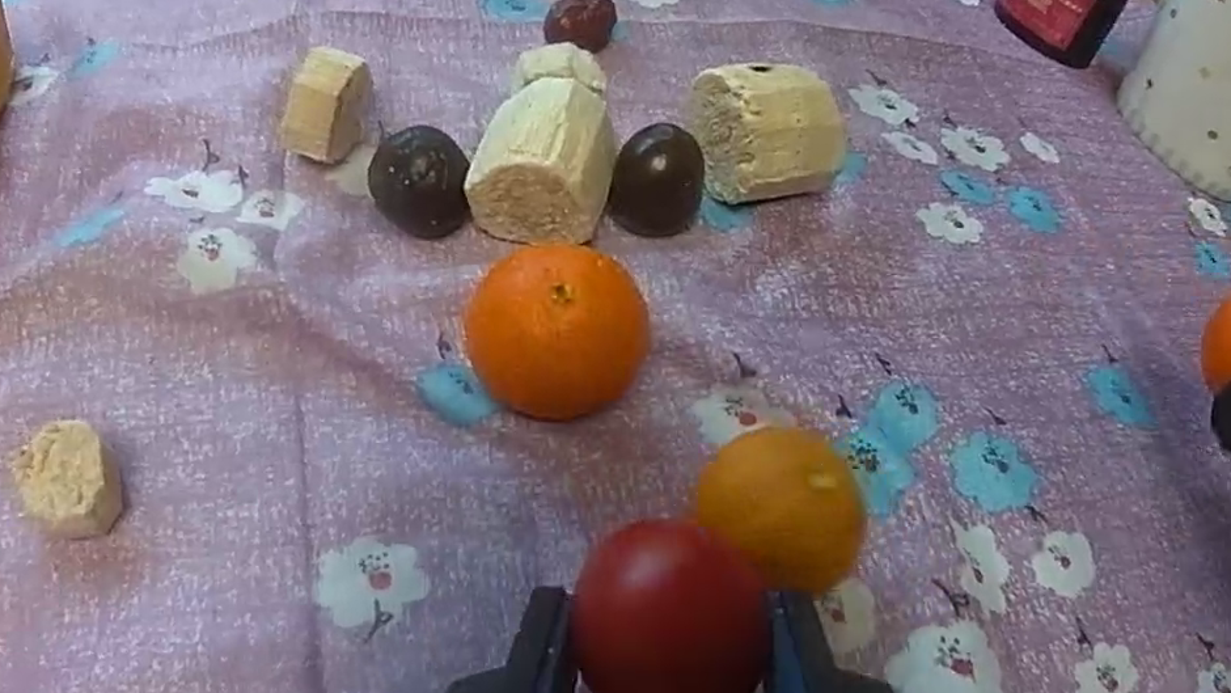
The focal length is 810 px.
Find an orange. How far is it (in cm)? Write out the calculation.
Location: (557, 324)
Endpoints: (476, 371), (638, 291)
Size in pixels = sqrt((638 - 476)**2 + (371 - 291)**2) = 181 px
Physical size ~ 3.4 cm
Depth = focal length * physical size / size in pixels = 810 * 3.4 / 181 = 15.2 cm
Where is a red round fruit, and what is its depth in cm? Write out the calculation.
Location: (673, 637)
Endpoints: (571, 630), (768, 630)
Size in pixels = 768 - 571 = 197 px
Physical size ~ 2.7 cm
Depth = focal length * physical size / size in pixels = 810 * 2.7 / 197 = 11.1 cm
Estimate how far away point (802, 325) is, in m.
0.187
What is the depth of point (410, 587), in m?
0.136
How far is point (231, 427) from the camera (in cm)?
14.4
